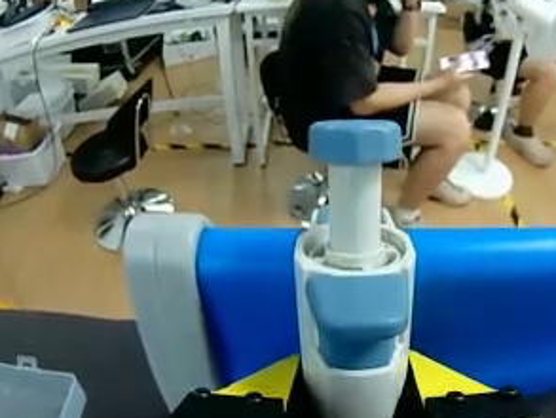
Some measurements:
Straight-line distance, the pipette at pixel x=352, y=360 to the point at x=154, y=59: 3.41 m.
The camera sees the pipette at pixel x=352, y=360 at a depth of 0.08 m.
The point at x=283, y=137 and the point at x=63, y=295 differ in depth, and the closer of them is the point at x=63, y=295.
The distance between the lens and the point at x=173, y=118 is 2.31 m.
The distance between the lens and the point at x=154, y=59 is 3.07 m.
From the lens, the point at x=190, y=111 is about 2.35 m away.
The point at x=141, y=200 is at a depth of 1.73 m.
